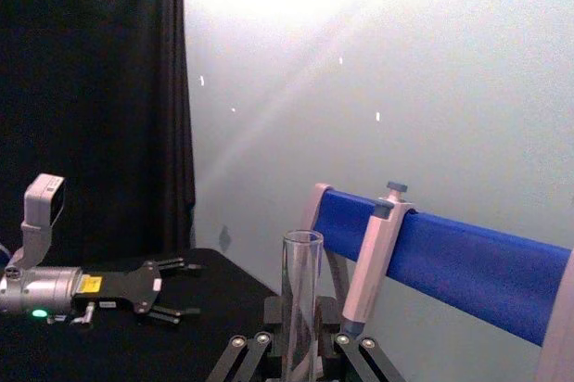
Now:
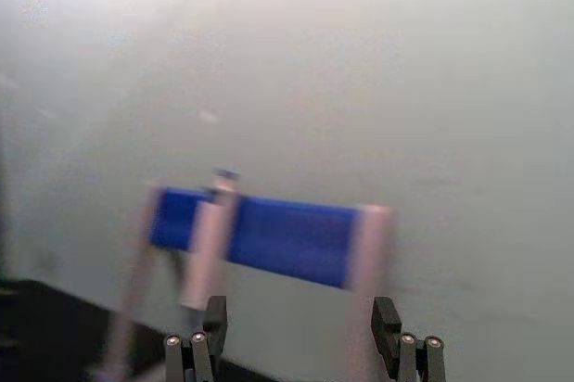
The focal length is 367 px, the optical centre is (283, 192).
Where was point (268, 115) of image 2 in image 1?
[448, 116]
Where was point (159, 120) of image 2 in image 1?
[328, 118]
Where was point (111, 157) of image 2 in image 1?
[281, 150]
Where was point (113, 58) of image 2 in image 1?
[288, 57]
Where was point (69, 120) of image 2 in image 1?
[247, 114]
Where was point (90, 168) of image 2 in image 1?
[262, 159]
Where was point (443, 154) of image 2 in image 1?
out of view
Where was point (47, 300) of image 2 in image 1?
[221, 272]
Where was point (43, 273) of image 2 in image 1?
[219, 246]
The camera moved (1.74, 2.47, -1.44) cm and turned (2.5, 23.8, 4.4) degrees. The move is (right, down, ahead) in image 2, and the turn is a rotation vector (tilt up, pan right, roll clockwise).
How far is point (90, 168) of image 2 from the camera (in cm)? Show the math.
Match in image 1: (262, 159)
Lens distortion: small
Corrected for the turn = (262, 159) rotated by (-2.5, -23.8, -4.4) degrees = (94, 181)
Parallax in y = 181 - 168 = 13 px
Pixels from centre = 181 - 192 = -11 px
Depth = (focal length × move down - pixels from centre × move ahead) / parallax = (367 × 2.47 - (-11) × (-1.44)) / 13 = (906.49 - 15.84) / 13 = 890.65 / 13 = 68.5 cm
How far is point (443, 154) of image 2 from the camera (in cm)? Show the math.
Match in image 1: out of view, so can't triangulate
Estimated depth ≈ 37.1 cm
